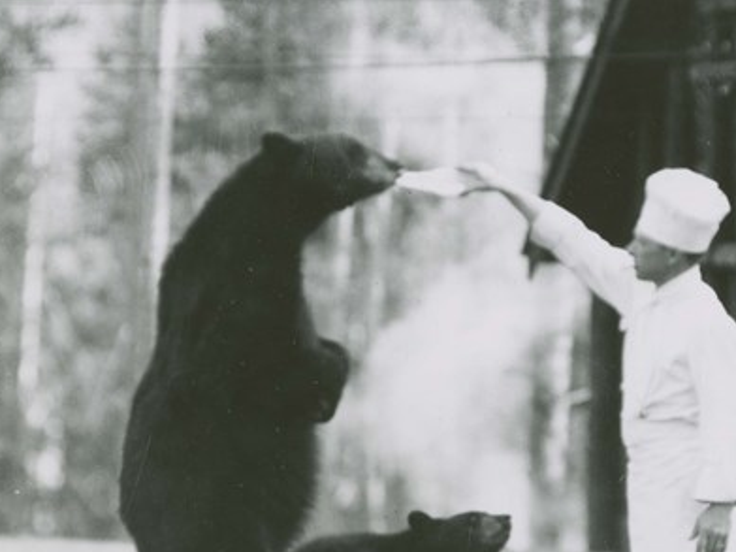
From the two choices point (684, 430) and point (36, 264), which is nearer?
point (684, 430)

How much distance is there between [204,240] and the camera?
29.9ft

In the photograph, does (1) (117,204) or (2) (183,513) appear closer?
(2) (183,513)

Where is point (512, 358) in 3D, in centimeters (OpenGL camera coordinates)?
(309, -177, -5118)

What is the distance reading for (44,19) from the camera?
4589 cm

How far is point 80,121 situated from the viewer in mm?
52373

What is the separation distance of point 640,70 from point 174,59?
17.7m

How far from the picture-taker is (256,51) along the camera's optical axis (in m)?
45.3

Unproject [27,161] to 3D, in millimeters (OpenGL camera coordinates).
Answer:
(-7447, 2509, -52700)

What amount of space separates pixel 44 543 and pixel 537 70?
90.2 feet

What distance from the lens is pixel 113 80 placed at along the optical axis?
5234 centimetres

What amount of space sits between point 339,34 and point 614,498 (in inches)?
912

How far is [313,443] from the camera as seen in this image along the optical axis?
9288mm

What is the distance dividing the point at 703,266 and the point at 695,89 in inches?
68.5

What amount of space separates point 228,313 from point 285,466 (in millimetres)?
628

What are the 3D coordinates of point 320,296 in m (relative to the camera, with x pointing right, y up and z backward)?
(-0.94, -0.41, -48.03)

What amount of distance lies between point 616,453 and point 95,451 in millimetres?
29670

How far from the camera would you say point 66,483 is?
53.8 meters

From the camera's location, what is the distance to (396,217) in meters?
50.9

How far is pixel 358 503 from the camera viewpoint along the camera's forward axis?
160 ft

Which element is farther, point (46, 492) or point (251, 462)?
point (46, 492)
